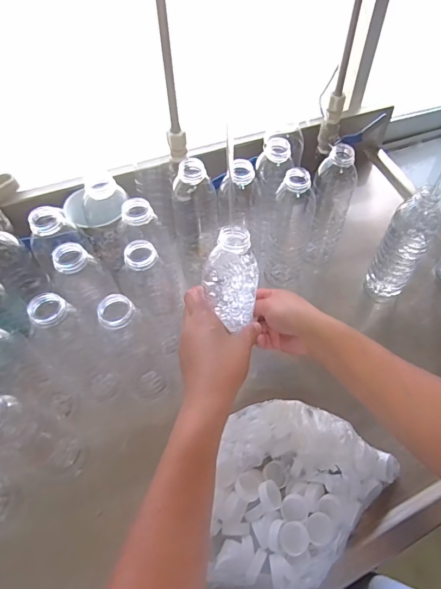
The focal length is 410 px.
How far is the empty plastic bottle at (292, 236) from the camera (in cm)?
59.8
